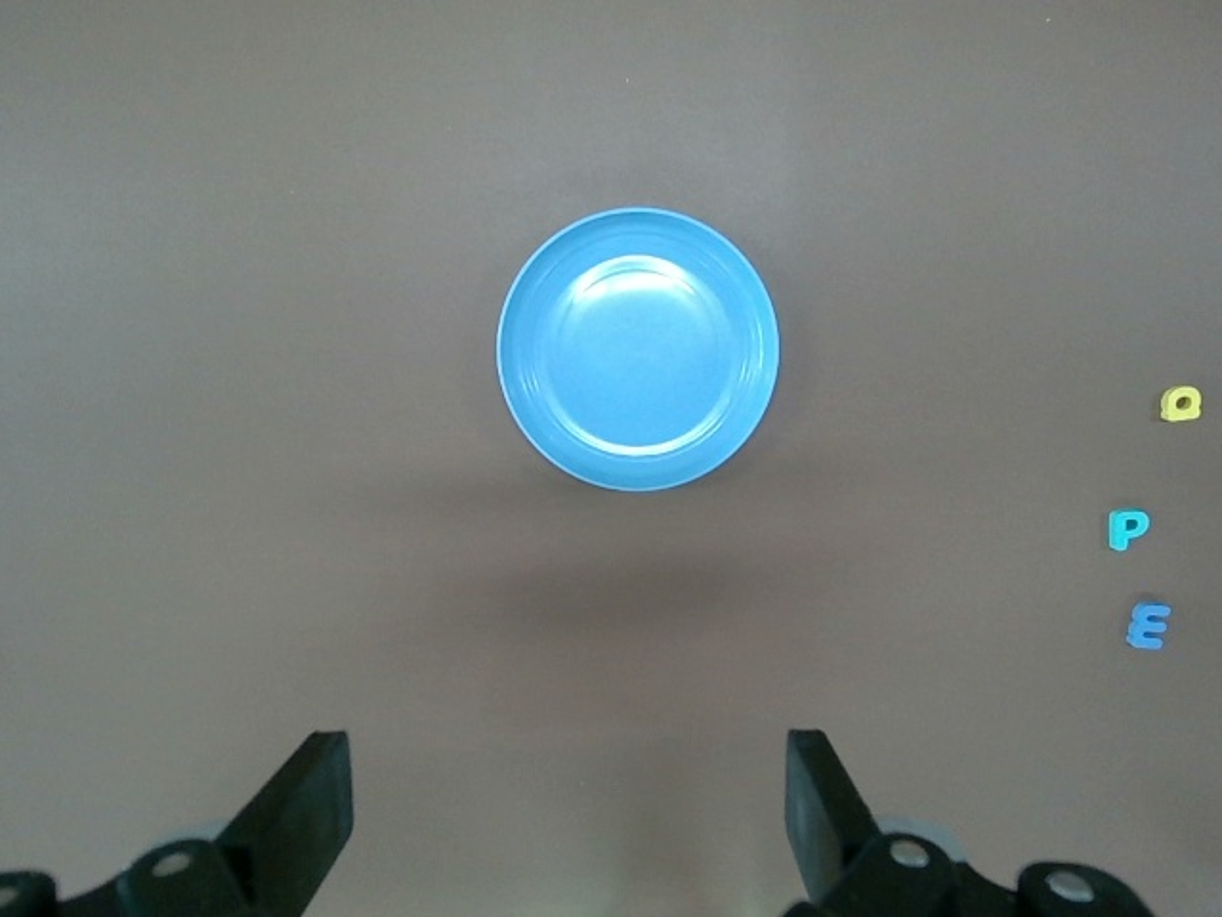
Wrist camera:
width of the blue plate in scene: 19.5 cm
